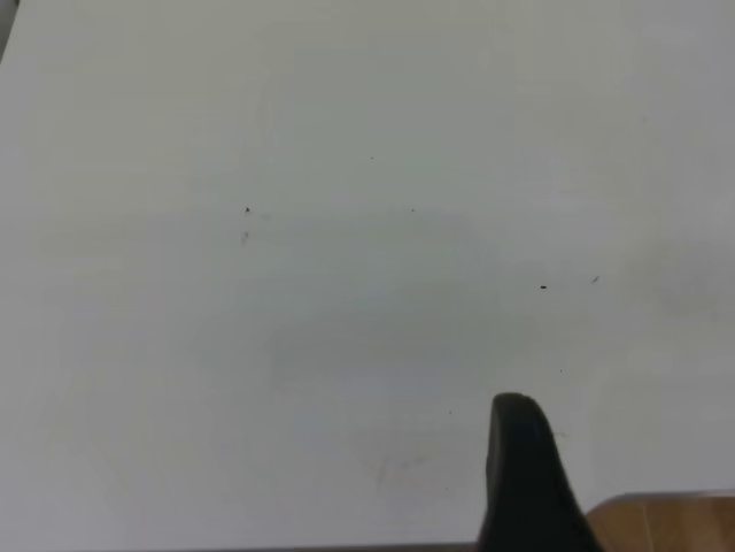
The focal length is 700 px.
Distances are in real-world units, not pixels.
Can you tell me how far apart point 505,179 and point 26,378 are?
0.343m

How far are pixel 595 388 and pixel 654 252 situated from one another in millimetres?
108

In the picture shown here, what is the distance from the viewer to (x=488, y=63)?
1.811 ft

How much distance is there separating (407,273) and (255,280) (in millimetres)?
102

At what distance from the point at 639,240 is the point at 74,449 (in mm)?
384

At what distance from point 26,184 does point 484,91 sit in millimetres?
342

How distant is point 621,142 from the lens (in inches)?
20.33

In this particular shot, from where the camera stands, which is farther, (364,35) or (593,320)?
(364,35)

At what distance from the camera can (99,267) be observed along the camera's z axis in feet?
1.563

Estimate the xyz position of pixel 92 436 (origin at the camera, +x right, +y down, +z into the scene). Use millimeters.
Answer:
(-169, 91, 425)

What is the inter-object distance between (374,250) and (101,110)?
0.787ft

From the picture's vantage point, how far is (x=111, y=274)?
0.474m

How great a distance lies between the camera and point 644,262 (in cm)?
47.3

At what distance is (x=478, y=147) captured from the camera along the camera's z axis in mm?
517

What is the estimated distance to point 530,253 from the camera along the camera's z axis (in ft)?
1.565

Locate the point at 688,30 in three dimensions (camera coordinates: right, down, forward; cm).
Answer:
(24.9, -20.2, 56.5)

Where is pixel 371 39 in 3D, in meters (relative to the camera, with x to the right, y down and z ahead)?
(-0.003, -0.196, 0.566)

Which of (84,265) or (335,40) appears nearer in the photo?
(84,265)

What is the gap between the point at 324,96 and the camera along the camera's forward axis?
1.775ft

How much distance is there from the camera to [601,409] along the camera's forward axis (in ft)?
1.406
